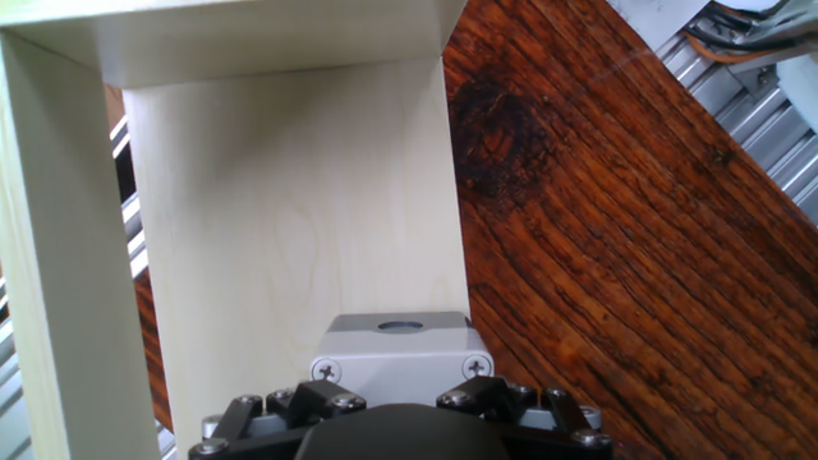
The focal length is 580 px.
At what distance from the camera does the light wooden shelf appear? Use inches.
12.1 in

